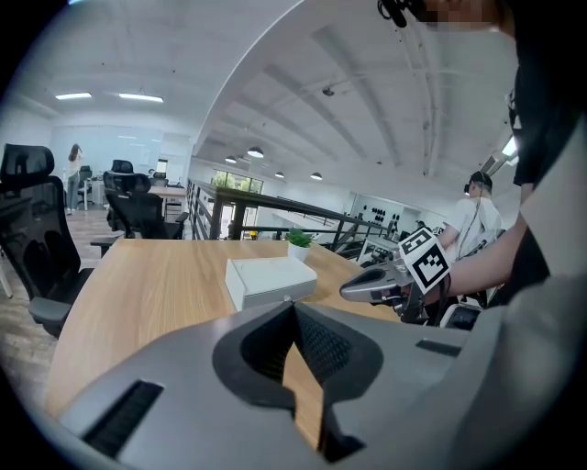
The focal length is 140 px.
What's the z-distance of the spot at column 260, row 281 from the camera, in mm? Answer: 346 mm
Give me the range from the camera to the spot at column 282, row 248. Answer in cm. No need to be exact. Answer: 81 cm
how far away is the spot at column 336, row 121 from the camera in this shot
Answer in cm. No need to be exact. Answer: 331 cm
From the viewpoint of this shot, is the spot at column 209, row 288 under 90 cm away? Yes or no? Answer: Yes
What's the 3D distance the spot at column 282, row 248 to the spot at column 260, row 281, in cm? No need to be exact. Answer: 47 cm
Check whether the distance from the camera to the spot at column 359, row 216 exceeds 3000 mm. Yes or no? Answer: Yes
